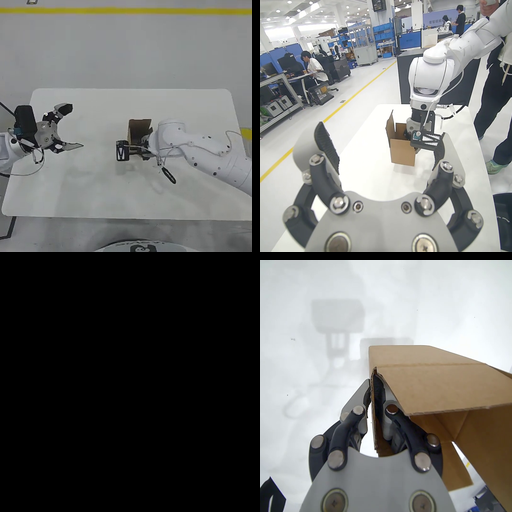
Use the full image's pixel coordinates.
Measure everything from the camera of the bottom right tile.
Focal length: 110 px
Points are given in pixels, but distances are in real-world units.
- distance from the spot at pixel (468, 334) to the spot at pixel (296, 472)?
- ~20.0 inches
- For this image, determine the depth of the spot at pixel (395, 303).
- ~6.7 inches
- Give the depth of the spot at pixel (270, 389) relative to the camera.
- ~7.2 inches
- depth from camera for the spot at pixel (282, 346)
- ~6.3 inches
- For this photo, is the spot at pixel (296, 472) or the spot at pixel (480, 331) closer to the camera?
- the spot at pixel (480, 331)
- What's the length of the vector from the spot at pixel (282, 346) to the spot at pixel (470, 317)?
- ~12.9 inches
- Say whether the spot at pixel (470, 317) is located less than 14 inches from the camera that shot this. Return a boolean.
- true
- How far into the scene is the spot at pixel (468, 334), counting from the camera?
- ~8.6 inches
